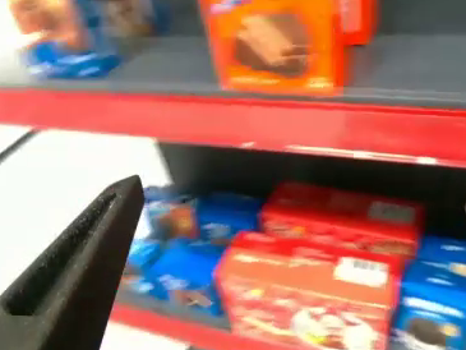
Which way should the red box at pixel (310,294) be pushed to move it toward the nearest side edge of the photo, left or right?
right

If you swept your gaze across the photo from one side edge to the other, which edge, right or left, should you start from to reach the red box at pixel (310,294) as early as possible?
right

